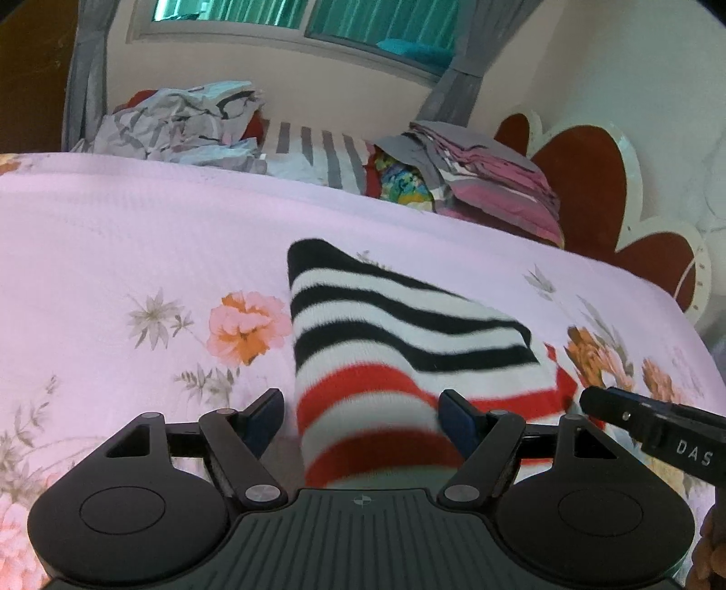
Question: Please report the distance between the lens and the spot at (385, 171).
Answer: The spot at (385, 171) sits 113.2 cm from the camera.

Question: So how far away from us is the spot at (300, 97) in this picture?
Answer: Along the camera's viewing axis, the spot at (300, 97) is 134.5 cm out.

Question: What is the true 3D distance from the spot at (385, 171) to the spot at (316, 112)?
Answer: From the spot at (385, 171) to the spot at (316, 112) it is 62.1 cm.

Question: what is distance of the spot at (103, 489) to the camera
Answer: The distance from the camera to the spot at (103, 489) comes out to 4.9 cm.

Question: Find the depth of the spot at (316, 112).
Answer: The scene depth at the spot at (316, 112) is 141.2 cm.

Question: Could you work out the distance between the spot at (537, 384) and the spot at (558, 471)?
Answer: The spot at (537, 384) and the spot at (558, 471) sit about 15.7 cm from each other.

